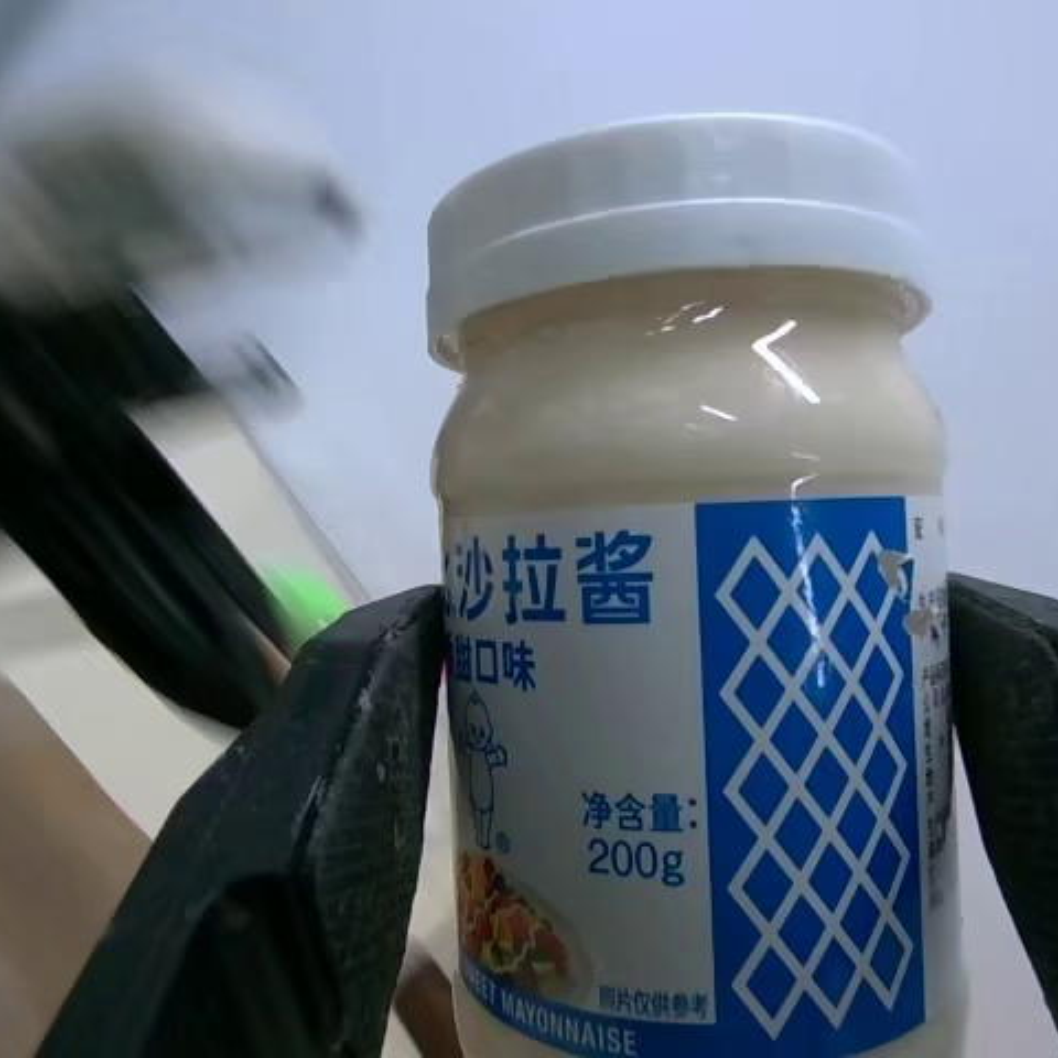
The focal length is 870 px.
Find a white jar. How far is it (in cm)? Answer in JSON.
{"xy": [688, 450], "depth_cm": 7.3}
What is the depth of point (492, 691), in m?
0.08
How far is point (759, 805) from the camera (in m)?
0.07
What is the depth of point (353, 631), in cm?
8.4
